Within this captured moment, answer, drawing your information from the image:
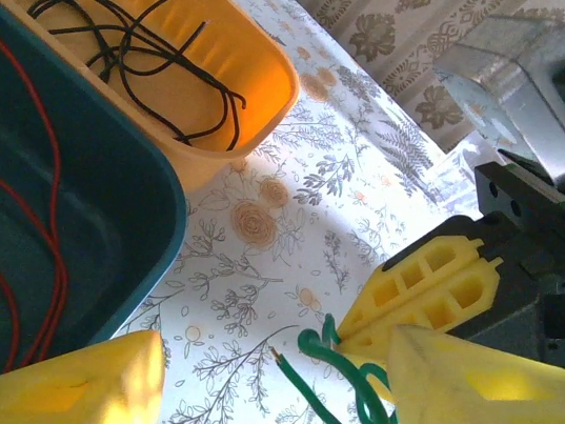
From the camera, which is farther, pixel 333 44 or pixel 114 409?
pixel 333 44

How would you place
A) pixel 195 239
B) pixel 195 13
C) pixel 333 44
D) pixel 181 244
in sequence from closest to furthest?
pixel 181 244, pixel 195 239, pixel 195 13, pixel 333 44

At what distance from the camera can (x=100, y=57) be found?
28.9cm

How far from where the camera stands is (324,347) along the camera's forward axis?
15.0 cm

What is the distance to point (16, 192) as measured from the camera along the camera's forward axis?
212mm

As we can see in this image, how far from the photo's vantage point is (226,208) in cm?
29.8

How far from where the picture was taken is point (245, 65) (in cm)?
33.2

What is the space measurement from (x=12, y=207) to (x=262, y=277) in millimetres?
157

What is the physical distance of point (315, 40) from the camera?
1.687 ft

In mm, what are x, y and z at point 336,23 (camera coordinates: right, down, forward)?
(78, -276, 592)

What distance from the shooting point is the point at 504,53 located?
104 mm

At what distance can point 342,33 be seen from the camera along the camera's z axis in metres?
0.595

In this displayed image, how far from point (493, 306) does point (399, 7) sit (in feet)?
1.726

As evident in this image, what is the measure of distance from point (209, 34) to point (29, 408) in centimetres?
32.0

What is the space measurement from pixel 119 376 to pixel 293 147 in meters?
0.322

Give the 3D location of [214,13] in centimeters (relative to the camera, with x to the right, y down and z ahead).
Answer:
(-5.5, -15.9, 31.9)

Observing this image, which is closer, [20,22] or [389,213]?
[20,22]

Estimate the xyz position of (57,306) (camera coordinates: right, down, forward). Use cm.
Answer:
(-11.1, 4.7, 19.8)

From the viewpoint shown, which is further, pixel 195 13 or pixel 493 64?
pixel 195 13

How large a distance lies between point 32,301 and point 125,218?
0.199ft

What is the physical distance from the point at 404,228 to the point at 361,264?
0.089 m

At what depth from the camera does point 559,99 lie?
0.100m

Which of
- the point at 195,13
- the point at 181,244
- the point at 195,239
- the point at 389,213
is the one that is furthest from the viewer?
the point at 389,213
